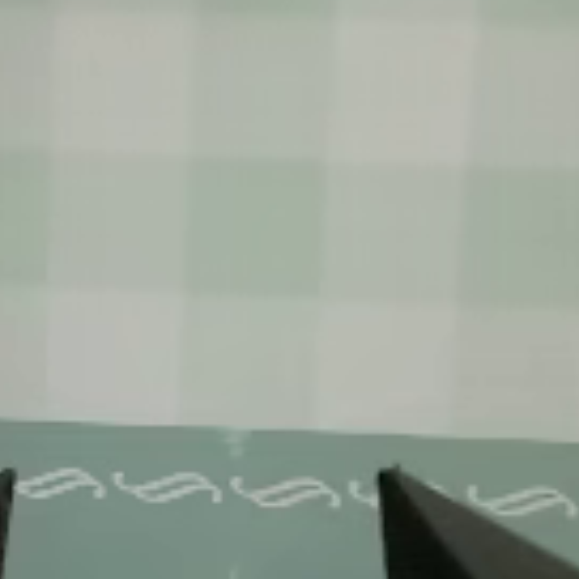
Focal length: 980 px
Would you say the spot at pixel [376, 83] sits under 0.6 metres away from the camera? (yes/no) Yes.
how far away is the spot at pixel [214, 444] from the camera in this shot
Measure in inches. About 11.5 inches.
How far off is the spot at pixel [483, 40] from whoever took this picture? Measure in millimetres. The camera is 290 millimetres from the spot at pixel [483, 40].
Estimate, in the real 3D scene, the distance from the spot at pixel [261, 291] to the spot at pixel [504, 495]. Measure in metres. Roughly 0.097 metres.
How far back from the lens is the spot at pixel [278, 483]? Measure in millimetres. Looks like 296 millimetres.
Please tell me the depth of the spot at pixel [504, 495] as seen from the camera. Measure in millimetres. The camera is 303 millimetres from the spot at pixel [504, 495].
